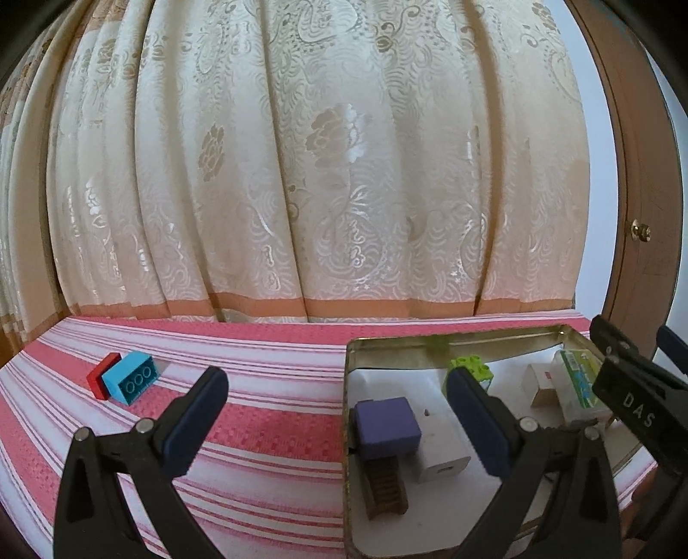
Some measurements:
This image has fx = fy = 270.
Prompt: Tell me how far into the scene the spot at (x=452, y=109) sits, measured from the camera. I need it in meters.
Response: 0.263 m

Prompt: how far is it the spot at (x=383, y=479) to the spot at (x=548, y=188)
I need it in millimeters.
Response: 444 mm

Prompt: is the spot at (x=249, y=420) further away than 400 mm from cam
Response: No

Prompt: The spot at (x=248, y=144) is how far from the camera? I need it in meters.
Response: 0.285 m

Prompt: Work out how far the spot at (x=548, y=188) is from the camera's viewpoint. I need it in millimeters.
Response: 289 mm

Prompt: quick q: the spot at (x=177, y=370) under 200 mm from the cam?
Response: No

